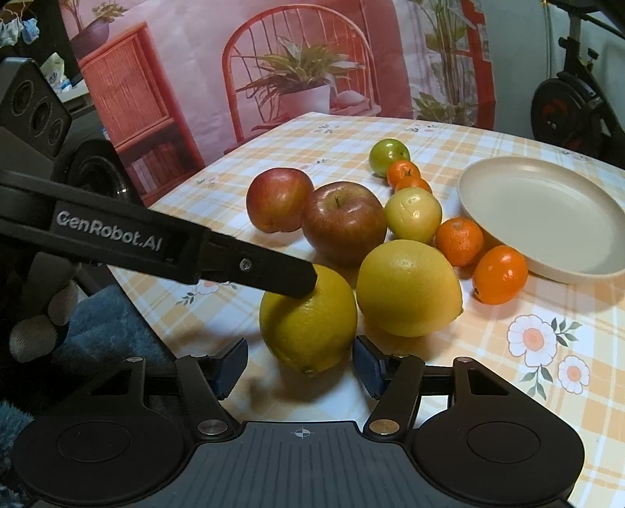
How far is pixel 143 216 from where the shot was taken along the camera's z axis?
0.230ft

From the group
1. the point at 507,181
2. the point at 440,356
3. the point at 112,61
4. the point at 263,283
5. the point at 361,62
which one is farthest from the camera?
the point at 361,62

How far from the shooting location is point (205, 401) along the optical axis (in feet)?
0.221

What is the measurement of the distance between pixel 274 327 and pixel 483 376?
8.8 cm

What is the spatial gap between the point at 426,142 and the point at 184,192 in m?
0.397

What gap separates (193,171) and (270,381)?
692mm

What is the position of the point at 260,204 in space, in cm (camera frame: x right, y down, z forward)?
(-3.5, -6.1, 25.8)

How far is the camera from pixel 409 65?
65.0cm

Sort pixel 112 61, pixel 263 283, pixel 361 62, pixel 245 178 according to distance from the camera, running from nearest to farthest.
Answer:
pixel 263 283
pixel 245 178
pixel 112 61
pixel 361 62

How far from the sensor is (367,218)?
19.1 cm

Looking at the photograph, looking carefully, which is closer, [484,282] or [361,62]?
[484,282]

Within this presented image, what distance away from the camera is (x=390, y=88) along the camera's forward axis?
0.693 m

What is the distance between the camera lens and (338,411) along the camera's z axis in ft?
0.484

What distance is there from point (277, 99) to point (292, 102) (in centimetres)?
4.1

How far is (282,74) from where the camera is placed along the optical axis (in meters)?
0.613

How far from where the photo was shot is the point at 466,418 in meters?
0.054

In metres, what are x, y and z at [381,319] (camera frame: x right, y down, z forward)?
(0.045, 0.025, 0.153)

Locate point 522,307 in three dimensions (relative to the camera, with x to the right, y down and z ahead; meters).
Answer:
(0.151, 0.023, 0.153)

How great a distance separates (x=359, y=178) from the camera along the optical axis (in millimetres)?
330

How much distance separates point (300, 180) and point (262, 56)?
558mm

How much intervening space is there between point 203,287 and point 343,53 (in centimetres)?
71.4

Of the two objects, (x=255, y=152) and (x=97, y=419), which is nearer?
(x=97, y=419)
